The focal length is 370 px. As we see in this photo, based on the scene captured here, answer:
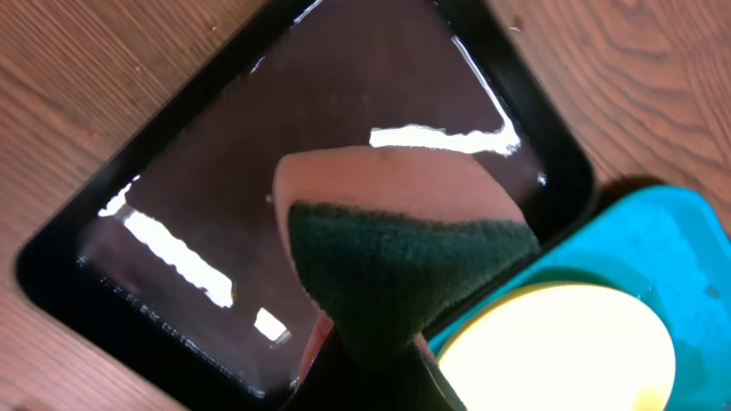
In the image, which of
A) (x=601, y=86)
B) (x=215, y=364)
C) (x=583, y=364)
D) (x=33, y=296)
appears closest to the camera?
(x=33, y=296)

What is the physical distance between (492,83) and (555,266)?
13.4 centimetres

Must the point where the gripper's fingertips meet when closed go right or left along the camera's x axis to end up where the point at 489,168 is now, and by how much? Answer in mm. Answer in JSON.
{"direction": "right", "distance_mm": 77}

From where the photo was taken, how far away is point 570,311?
256 millimetres

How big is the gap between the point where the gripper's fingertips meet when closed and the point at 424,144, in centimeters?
15.0

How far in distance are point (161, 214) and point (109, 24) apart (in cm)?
10.4

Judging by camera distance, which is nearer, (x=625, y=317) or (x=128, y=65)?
(x=128, y=65)

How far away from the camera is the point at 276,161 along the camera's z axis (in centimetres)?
21.7

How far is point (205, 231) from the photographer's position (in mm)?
226

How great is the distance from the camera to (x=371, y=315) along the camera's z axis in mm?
69

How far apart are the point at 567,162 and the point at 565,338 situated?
5.37 inches

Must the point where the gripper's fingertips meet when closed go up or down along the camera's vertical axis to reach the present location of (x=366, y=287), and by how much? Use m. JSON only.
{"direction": "up", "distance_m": 0.019}

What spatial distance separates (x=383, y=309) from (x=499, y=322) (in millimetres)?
210

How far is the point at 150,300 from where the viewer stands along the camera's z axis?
0.780 feet

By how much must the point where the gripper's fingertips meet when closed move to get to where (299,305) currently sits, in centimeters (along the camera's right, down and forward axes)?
(-4.4, 3.3, 15.4)

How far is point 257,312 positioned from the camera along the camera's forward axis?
0.248 metres

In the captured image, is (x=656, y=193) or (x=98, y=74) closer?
(x=98, y=74)

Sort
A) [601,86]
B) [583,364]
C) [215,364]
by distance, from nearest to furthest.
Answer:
[601,86] < [215,364] < [583,364]

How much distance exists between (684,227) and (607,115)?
0.102 m

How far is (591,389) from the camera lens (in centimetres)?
28.8

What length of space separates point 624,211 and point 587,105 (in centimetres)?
7.8

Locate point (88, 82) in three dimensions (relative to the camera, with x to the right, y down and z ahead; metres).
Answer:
(-0.150, -0.067, 0.199)

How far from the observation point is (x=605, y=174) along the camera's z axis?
242 mm

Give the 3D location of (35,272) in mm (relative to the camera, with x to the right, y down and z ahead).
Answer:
(-175, 35, 194)

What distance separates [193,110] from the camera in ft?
0.650

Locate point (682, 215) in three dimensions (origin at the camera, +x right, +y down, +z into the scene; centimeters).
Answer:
(21.1, 0.6, 24.5)

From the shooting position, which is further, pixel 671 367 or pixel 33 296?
pixel 671 367
